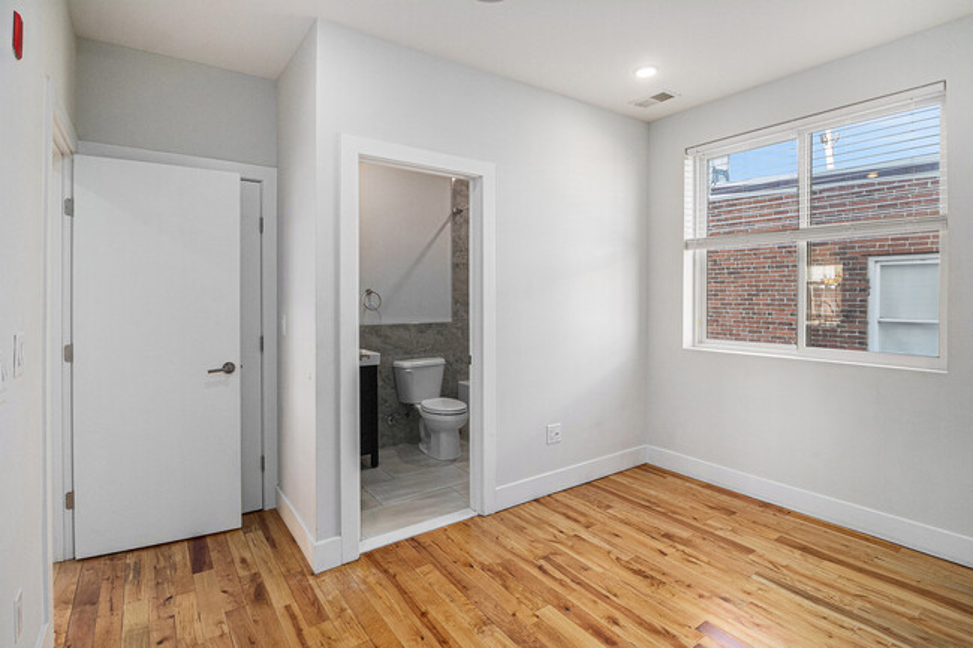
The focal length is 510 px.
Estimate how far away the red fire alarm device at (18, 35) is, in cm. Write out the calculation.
Opposite edges: (18, 12), (17, 60)
True span ≈ 13.4 cm
Span in pixels = √((18 - 17)² + (60 - 12)²) = 48 px
Distance from the camera = focal length · true span / span in pixels = 510 · 13.4 / 48 = 142.4 cm
